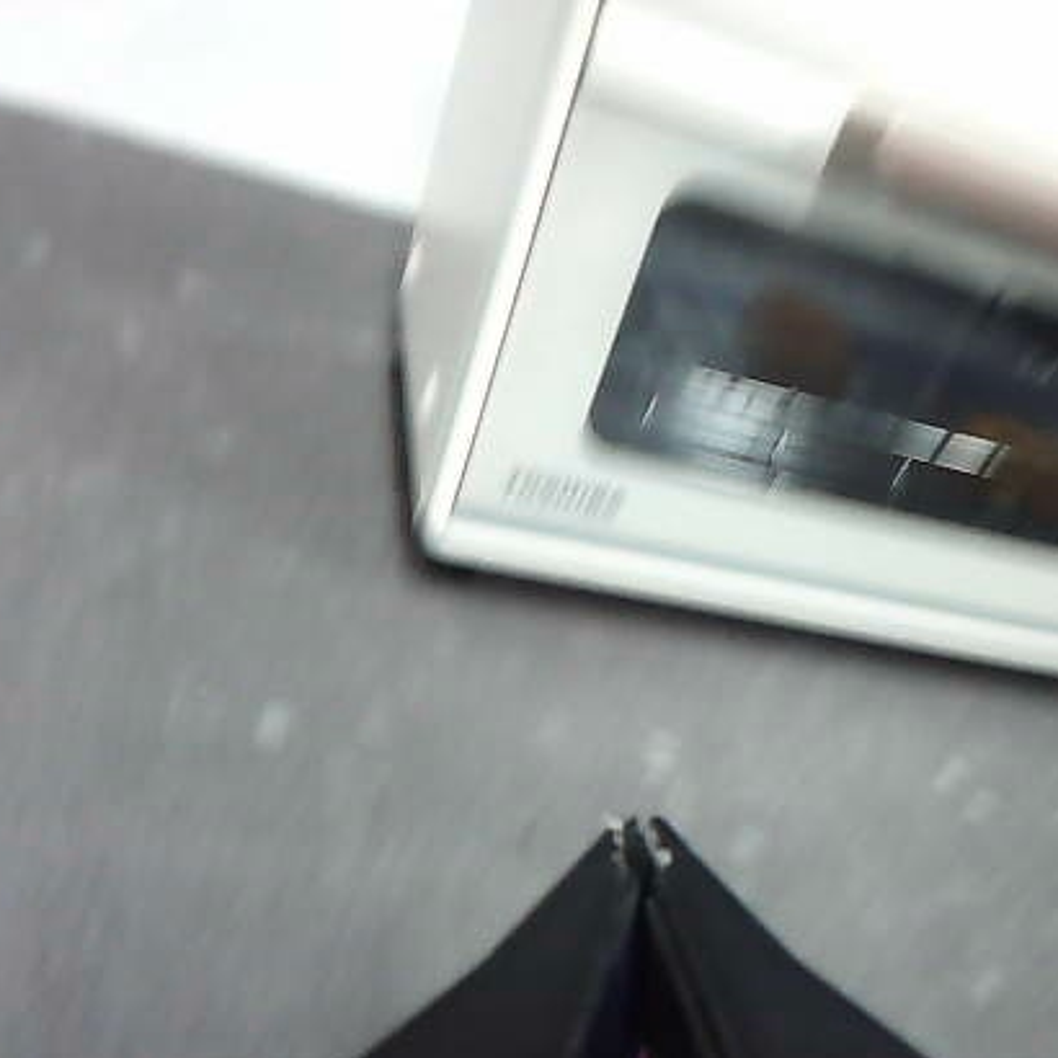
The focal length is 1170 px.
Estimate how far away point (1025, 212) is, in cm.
33.4
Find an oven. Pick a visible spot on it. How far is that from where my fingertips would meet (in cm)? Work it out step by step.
Where the fingertips would meet: at (648, 902), depth ≈ 12.3 cm
Oven: at (904, 390), depth ≈ 38.8 cm
Forward = object depth − fingertip depth = 38.8 − 12.3 = 26.5 cm
Right of the fingertips ≈ 8.7 cm
Down from the fingertips ≈ -10.6 cm
Distance = √(forward² + right² + down²) = √(26.5² + 8.7² + (-10.6)²) = 29.8 cm
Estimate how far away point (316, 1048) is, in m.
0.26
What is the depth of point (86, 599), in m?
0.35
